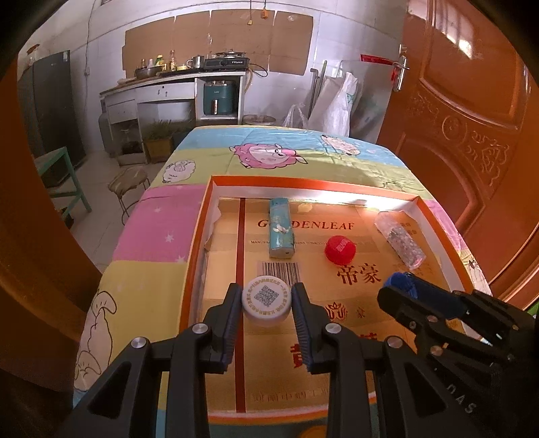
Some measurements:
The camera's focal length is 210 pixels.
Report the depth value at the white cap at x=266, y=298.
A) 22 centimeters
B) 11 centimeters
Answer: B
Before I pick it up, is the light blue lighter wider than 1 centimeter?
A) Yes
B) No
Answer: A
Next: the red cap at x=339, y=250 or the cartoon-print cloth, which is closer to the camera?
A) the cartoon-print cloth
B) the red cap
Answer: A
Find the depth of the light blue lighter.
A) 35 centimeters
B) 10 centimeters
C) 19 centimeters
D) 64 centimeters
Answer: C
